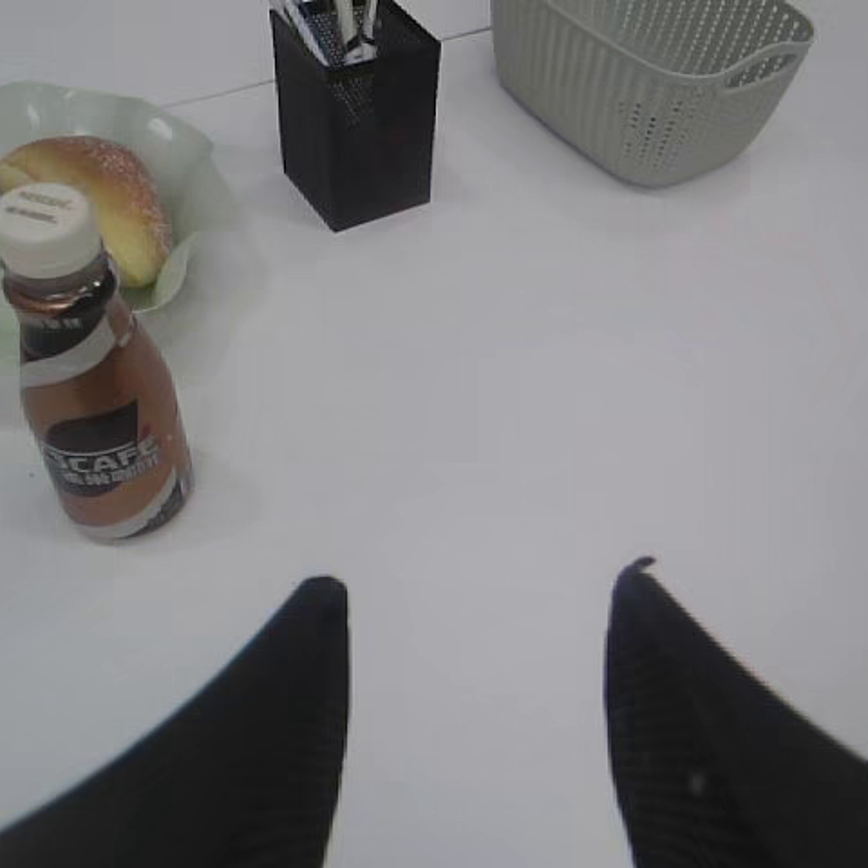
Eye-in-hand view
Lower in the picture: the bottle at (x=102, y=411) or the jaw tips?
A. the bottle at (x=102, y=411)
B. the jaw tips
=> B
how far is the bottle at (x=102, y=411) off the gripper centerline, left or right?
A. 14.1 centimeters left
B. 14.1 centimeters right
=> A
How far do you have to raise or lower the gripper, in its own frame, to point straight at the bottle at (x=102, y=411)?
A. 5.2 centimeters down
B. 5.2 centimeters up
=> A
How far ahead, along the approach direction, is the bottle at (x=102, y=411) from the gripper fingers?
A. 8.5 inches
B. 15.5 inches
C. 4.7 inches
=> A
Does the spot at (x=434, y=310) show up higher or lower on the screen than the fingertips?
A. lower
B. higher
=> B
